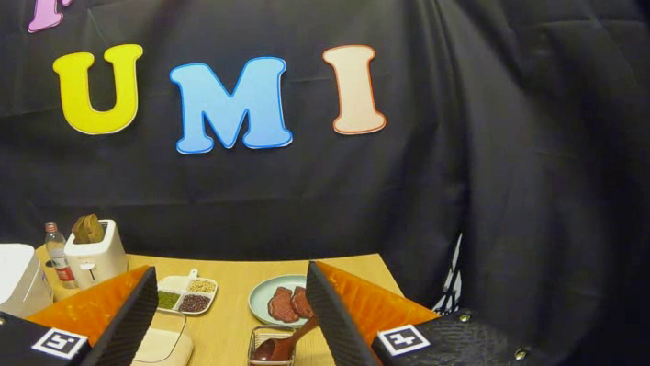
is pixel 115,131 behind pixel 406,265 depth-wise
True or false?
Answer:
False.
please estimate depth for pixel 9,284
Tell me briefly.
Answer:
25.6 centimetres or so.
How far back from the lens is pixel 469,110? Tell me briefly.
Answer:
The depth is 76.8 centimetres.
